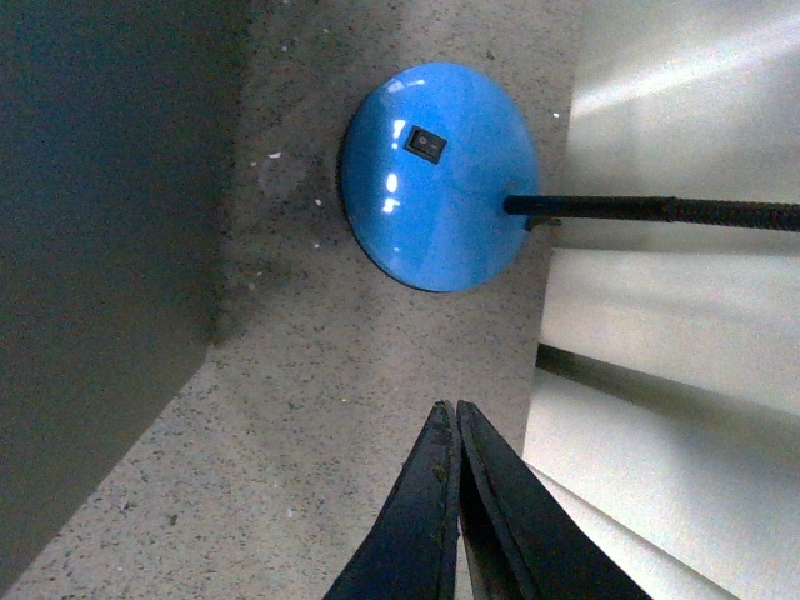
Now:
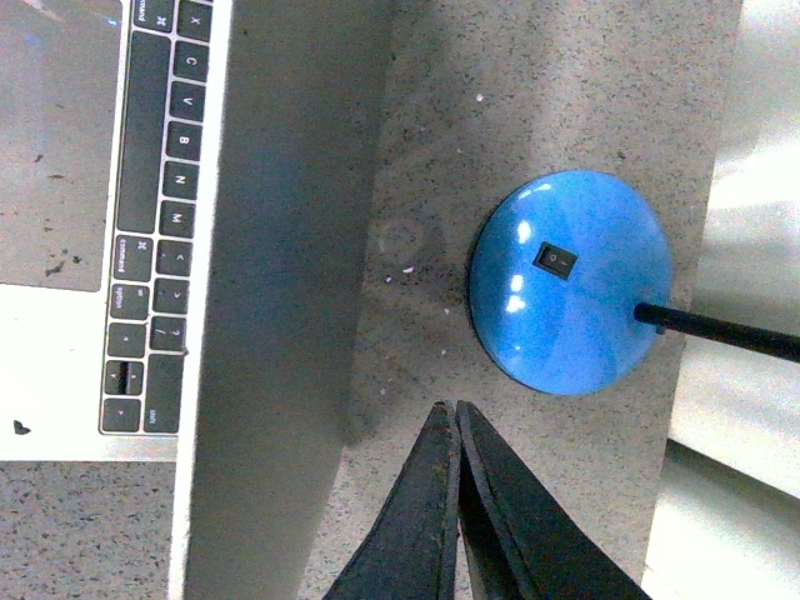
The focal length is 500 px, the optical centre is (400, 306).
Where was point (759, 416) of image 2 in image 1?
[614, 301]
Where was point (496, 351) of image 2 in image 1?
[371, 243]
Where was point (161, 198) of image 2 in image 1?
out of view
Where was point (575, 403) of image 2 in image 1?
[452, 302]
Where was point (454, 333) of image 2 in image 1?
[327, 225]
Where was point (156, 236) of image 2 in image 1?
out of view
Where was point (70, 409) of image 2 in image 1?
out of view
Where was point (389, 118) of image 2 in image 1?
out of view
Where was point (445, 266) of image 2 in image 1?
[315, 154]
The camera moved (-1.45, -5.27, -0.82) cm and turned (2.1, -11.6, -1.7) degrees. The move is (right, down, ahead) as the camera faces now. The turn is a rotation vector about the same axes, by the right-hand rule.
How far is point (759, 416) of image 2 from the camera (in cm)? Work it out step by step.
Match in image 1: (614, 301)
Lens distortion: small
Corrected for the turn = (614, 301) rotated by (-2.1, 11.6, 1.7) degrees = (747, 329)
Parallax in y = 329 - 416 = -87 px
Pixels from centre = 329 - 306 = 23 px
Depth = (focal length * move down - pixels from centre * move ahead) / parallax = (500 * (-5.27) - 23 * (-0.82)) / (-87) = (-2635 - (-18.86)) / (-87) = -2616.14 / (-87) = 30.1 cm
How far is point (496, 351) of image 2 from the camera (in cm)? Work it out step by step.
Match in image 1: (371, 243)
Lens distortion: small
Corrected for the turn = (371, 243) rotated by (-2.1, 11.6, 1.7) degrees = (474, 262)
Parallax in y = 262 - 351 = -89 px
Pixels from centre = 262 - 306 = -44 px
Depth = (focal length * move down - pixels from centre * move ahead) / parallax = (500 * (-5.27) - (-44) * (-0.82)) / (-89) = (-2635 - 36.08) / (-89) = -2671.08 / (-89) = 30.0 cm
